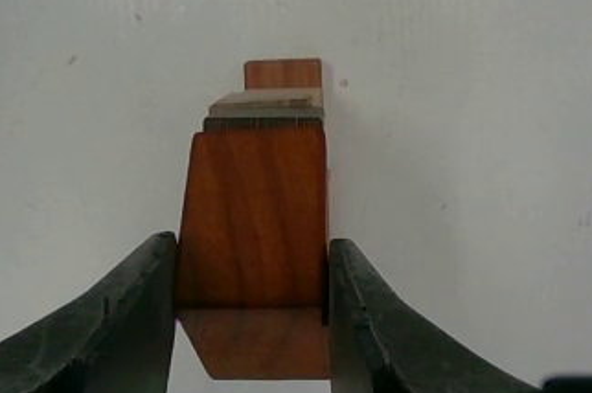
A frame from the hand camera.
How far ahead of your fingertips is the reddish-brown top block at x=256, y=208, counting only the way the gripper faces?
0.9 centimetres
